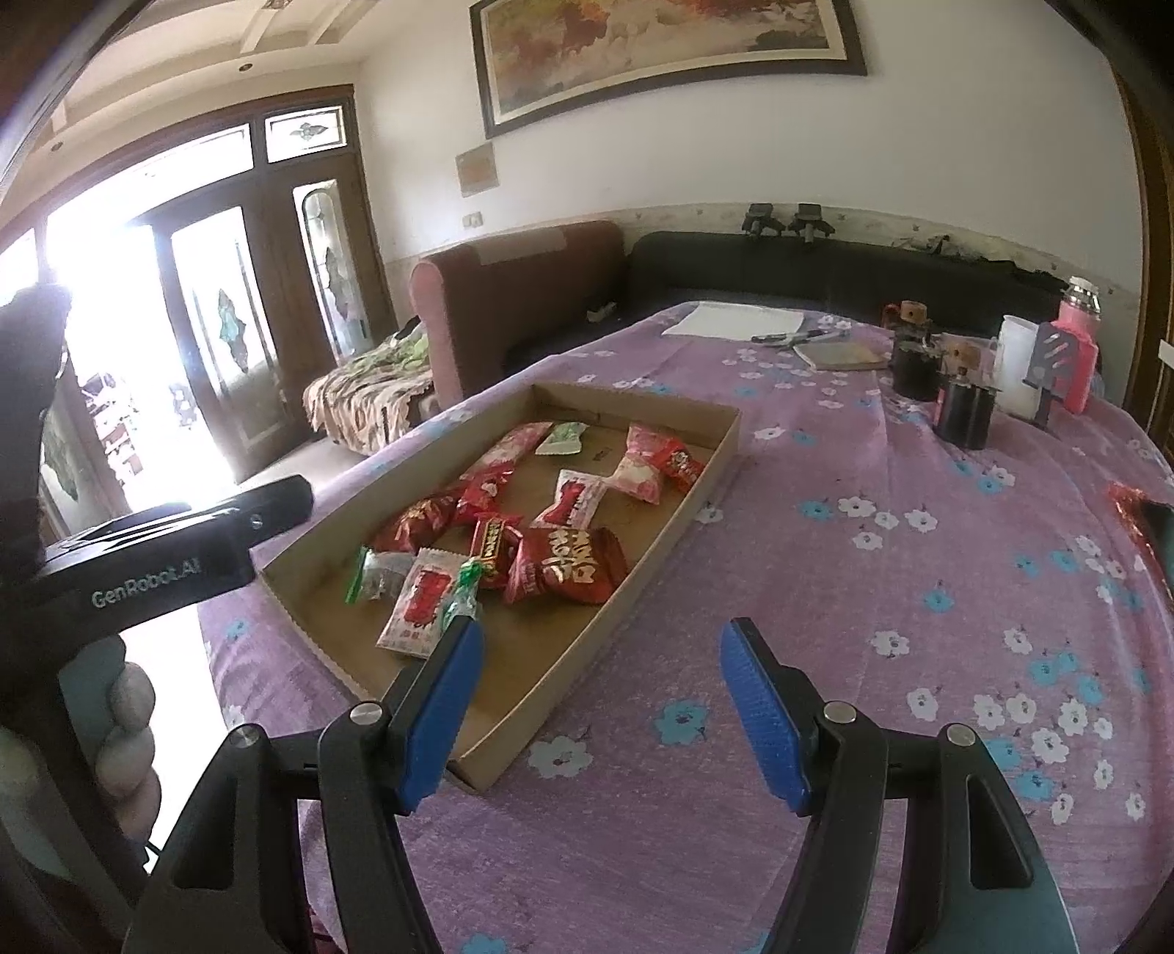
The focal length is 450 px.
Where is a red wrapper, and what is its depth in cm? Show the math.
Pixel: (572, 564)
Edge pixels: (565, 598), (566, 528)
Size in the image = √((566 - 565)² + (598 - 528)²) = 70 px
Actual size ≈ 3.8 cm
Depth = focal length · actual size / size in the image = 450 · 3.8 / 70 = 24.4 cm
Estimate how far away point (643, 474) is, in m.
0.302
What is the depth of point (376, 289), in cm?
285.1
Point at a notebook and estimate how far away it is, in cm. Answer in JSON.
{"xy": [833, 356], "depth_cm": 50.0}
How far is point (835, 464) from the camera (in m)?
0.317
